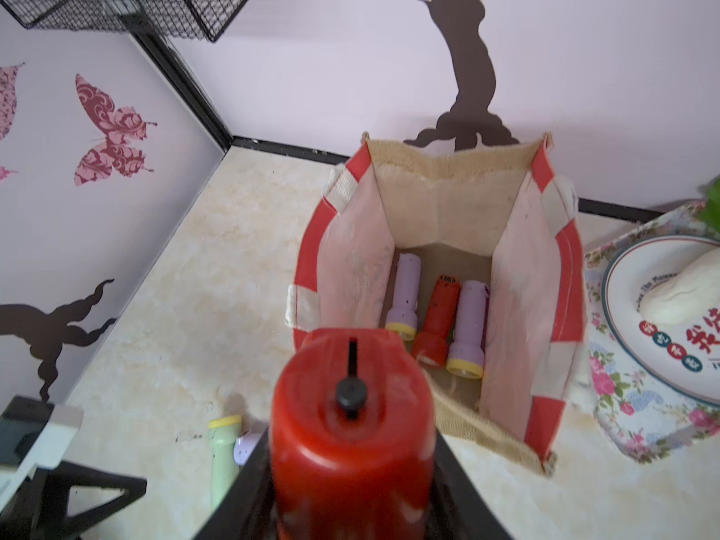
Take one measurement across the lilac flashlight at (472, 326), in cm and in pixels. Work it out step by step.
Actual span ≈ 12.3 cm
Edges: (463, 376), (481, 282)
Span in pixels = sqrt((481 - 463)^2 + (376 - 282)^2) = 96 px
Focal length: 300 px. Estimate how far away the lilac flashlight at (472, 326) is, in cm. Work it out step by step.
Depth = focal length * actual span / span in pixels = 300 * 12.3 / 96 = 38.4 cm
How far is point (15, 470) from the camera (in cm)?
20.4
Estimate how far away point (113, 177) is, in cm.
59.3
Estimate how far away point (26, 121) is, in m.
0.47
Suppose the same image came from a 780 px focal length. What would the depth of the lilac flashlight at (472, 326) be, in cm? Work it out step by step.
Depth = focal length * actual span / span in pixels = 780 * 12.3 / 96 = 99.9 cm
